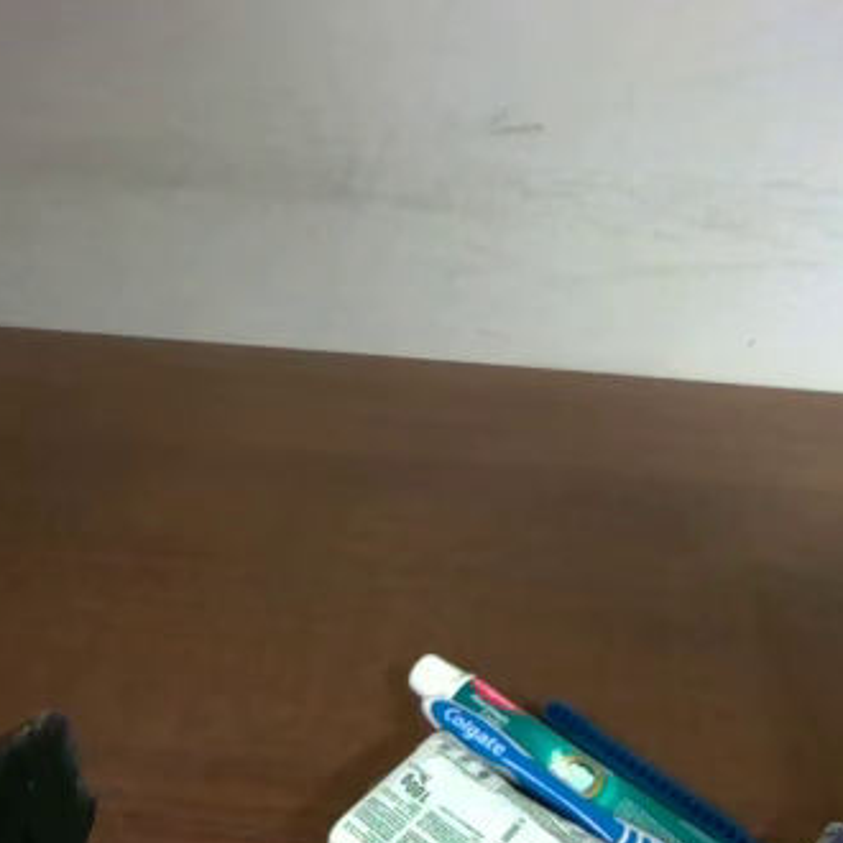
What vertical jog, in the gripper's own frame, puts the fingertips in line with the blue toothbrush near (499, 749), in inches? The TCP, moving up or down in the end effector's frame to center on the blue toothbrush near (499, 749), needs to go 5.6 inches down.
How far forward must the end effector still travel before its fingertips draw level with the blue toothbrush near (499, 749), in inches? Approx. 5.6 inches.
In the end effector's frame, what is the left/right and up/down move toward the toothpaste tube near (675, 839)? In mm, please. Move the gripper 59 millimeters to the right and 155 millimeters down.
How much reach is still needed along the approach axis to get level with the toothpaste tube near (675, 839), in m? About 0.116 meters, forward only.
